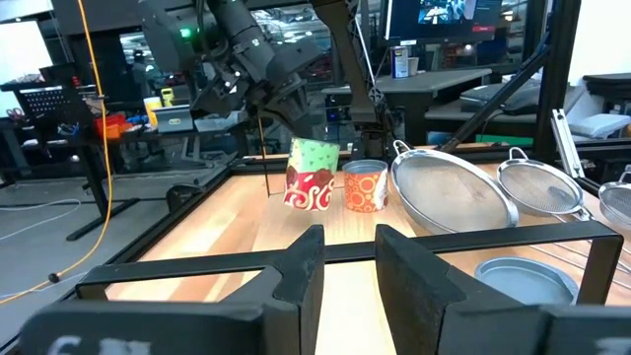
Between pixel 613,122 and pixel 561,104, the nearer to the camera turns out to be pixel 561,104.
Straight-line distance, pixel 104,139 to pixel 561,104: 2.24m.
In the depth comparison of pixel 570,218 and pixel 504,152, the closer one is pixel 570,218.
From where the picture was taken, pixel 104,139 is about 1.95m away.
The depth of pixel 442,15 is 0.99m.
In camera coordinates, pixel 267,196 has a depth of 0.65m.
